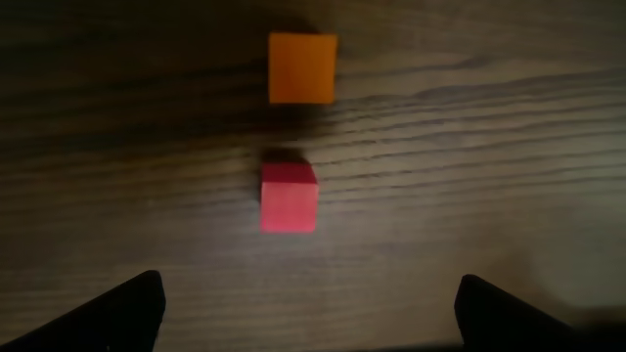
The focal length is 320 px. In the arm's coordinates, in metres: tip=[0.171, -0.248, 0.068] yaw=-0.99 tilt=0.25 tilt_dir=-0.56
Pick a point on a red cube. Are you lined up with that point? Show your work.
Red cube: at (290, 190)
Going straight down, the gripper lands at: (287, 212)
Offset right in the image ~ 0.003 m
Offset up in the image ~ 0.011 m
Image right, in the arm's axes = (cos(yaw), sin(yaw)) = (cos(-0.99), sin(-0.99)) = (0.549, -0.836)
Image up, in the arm's axes = (-sin(yaw), cos(yaw)) = (0.836, 0.549)
Move = offset right * image right + offset up * image up = 0.003 * (0.549, -0.836) + 0.011 * (0.836, 0.549) = (0.011, 0.004) m
Goal = tip + move = (0.171, -0.248) + (0.011, 0.004) = (0.182, -0.244) m
Length of the move = sqrt(0.011**2 + 0.004**2) = 0.012 m
Lined up (within 0.02 m)? 0.012 < 0.02, so yes
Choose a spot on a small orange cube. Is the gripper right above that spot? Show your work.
Small orange cube: at (303, 53)
Going straight down, the gripper lands at: (287, 212)
Offset right in the image ~ 0.009 m
Offset up in the image ~ 0.068 m
Image right, in the arm's axes = (cos(yaw), sin(yaw)) = (cos(-0.99), sin(-0.99)) = (0.549, -0.836)
Image up, in the arm's axes = (-sin(yaw), cos(yaw)) = (0.836, 0.549)
Move = offset right * image right + offset up * image up = 0.009 * (0.549, -0.836) + 0.068 * (0.836, 0.549) = (0.062, 0.030) m
Goal = tip + move = (0.171, -0.248) + (0.062, 0.030) = (0.233, -0.218) m
Length of the move = sqrt(0.062**2 + 0.030**2) = 0.069 m
Lined up (within 0.02 m)? 0.069 >= 0.02, so no
